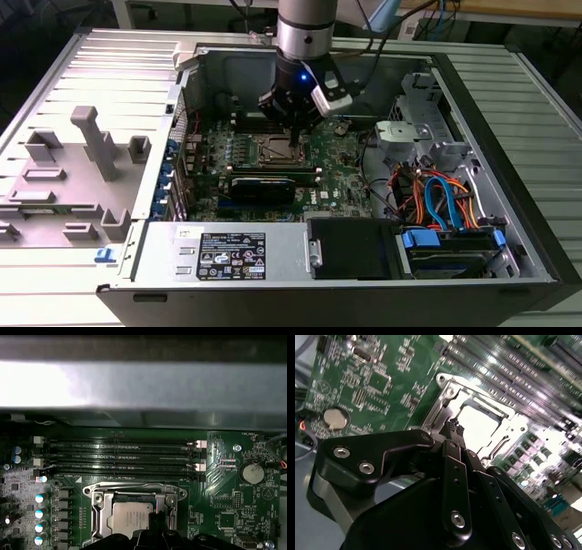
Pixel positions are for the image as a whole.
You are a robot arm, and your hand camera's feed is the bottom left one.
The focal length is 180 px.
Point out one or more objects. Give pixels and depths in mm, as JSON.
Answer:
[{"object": "cpu cover", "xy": [101, 513], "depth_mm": 170}, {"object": "coin battery", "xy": [251, 473], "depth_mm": 167}]

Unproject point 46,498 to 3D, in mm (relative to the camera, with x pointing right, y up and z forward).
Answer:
(-96, -54, 176)

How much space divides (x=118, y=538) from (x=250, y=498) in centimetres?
14.2

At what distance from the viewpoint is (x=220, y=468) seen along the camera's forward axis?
0.17 meters

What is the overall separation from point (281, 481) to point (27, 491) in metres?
0.26

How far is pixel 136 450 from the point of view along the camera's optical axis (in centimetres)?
17.3

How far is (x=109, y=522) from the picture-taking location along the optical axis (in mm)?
170

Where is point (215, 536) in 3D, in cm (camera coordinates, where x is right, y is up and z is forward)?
(7.3, -9.1, 17.5)

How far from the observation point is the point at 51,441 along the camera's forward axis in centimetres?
17.1

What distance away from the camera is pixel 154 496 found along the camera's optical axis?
0.17 meters

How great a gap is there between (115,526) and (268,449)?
0.16 metres

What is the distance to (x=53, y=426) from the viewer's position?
0.577ft

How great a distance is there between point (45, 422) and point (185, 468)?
13.3 centimetres

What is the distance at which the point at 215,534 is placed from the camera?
6.91 inches

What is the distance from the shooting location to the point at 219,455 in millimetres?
173
